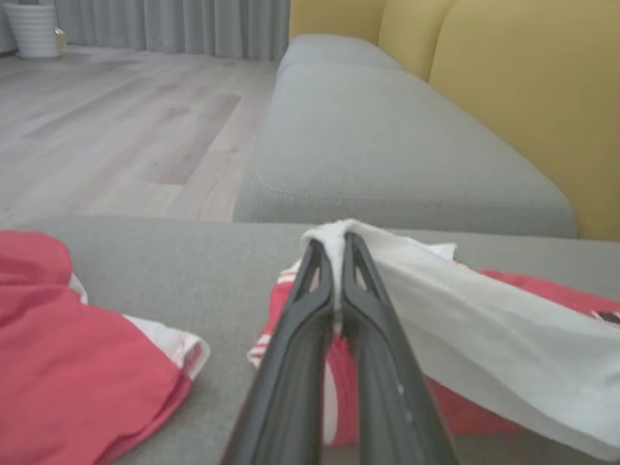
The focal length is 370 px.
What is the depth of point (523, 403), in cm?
11.7
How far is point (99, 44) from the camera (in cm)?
328.5
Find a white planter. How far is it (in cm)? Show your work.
Location: (31, 17)
Edge pixels: (14, 32), (55, 27)
Size in the image = sqrt((55 - 14)^2 + (32 - 27)^2) = 41 px
Actual size: about 27.4 cm
Depth = focal length * actual size / size in the image = 370 * 27.4 / 41 = 247.3 cm
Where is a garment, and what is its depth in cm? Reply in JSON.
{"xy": [11, 378], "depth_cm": 20.0}
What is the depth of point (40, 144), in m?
1.36
